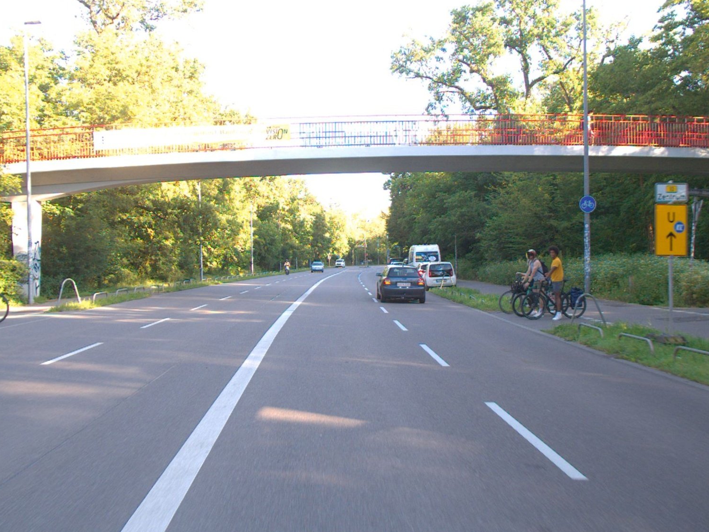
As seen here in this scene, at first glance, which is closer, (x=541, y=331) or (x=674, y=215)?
(x=674, y=215)

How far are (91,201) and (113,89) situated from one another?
608 cm

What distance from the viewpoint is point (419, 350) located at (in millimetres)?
13380

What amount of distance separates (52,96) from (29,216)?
11773 mm

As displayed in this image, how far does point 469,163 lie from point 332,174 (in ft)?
19.7

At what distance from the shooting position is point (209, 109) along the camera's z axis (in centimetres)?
6675

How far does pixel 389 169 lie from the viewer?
33.2 m

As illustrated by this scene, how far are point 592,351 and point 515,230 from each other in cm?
2980

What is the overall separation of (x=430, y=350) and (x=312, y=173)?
69.6 feet

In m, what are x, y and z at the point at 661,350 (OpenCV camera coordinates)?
(5.14, 1.35, 12.99)

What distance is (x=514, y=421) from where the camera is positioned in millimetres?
7564

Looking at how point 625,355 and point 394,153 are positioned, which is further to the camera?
point 394,153

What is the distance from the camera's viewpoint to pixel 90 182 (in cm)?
3199

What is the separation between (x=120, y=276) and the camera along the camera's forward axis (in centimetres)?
4143

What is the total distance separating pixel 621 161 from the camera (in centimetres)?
3255

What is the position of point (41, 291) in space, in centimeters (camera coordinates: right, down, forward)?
(-1365, 105, 3309)

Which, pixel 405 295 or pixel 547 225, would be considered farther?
pixel 547 225

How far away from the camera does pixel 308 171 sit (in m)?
33.0

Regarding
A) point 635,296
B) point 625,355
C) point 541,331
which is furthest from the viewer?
point 635,296

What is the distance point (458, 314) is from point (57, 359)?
44.3 feet

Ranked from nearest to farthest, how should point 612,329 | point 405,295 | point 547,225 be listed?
point 612,329 < point 405,295 < point 547,225

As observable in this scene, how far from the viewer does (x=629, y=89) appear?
46.4 metres

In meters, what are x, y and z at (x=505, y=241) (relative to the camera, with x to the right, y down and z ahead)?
(9.15, -1.41, 46.71)
